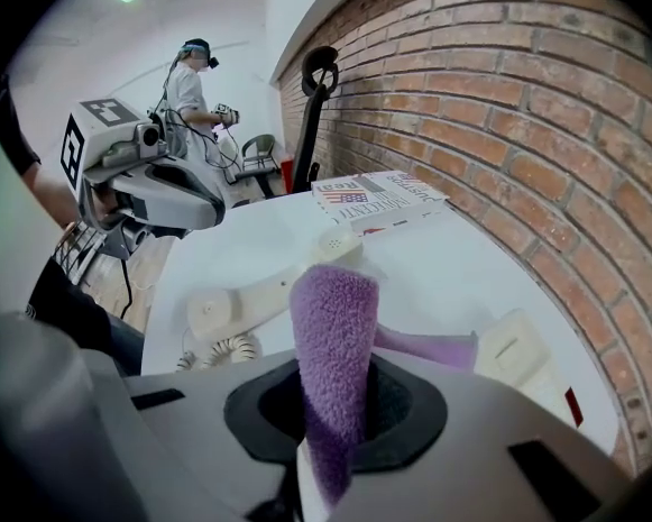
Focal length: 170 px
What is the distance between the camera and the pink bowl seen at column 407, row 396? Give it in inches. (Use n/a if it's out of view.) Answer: n/a
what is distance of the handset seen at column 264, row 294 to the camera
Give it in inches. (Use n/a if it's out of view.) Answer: 6.9 inches
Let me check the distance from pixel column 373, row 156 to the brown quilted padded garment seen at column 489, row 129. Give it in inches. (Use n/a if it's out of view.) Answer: n/a
